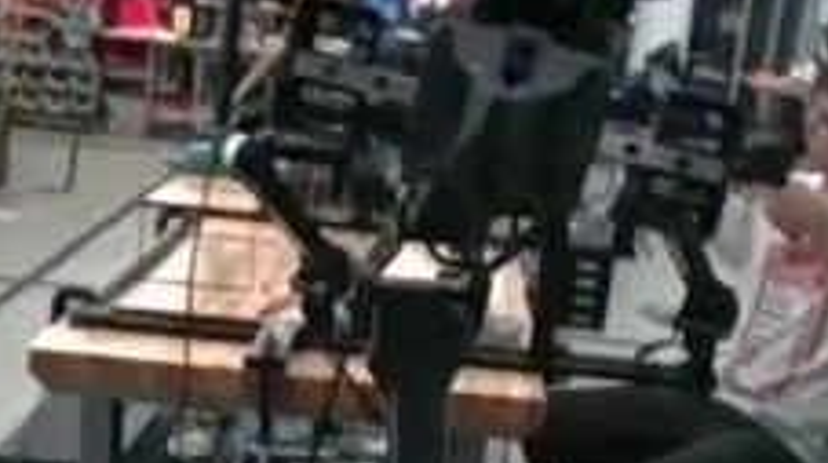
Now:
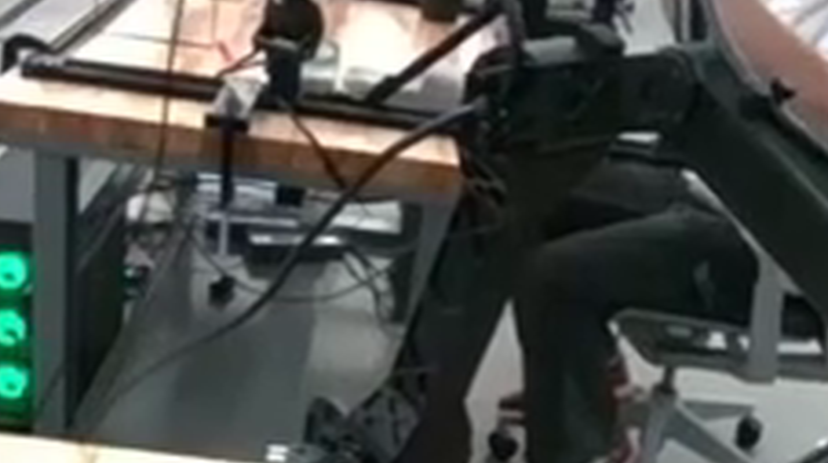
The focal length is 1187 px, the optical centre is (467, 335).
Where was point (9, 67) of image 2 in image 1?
[58, 317]
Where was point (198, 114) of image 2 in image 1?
[238, 356]
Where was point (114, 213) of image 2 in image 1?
[156, 450]
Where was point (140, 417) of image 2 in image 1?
out of view
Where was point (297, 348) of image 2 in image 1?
out of view
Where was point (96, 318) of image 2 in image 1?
out of view
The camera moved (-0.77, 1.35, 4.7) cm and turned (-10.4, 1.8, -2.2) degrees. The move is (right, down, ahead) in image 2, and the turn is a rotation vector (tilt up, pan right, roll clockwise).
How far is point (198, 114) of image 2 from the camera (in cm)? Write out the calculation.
In image 1: (238, 356)
Lens distortion: small
Without the rotation = (238, 356) rotated by (10.4, -1.8, 2.2) degrees = (199, 128)
Parallax in y = 128 - 114 = 14 px
Pixels from centre = 128 - 335 = -207 px
Depth = (focal length · move down - pixels from centre · move ahead) / parallax = (1187 · 1.35 - (-207) · 4.7) / 14 = (1602.45 - (-972.9)) / 14 = 2575.35 / 14 = 184.0 cm
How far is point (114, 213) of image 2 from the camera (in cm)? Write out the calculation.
In image 1: (156, 450)
Lens distortion: small
Without the rotation = (156, 450) rotated by (10.4, -1.8, 2.2) degrees = (116, 221)
Parallax in y = 221 - 213 = 8 px, too small to triangulate
Depth ≈ 237.6 cm
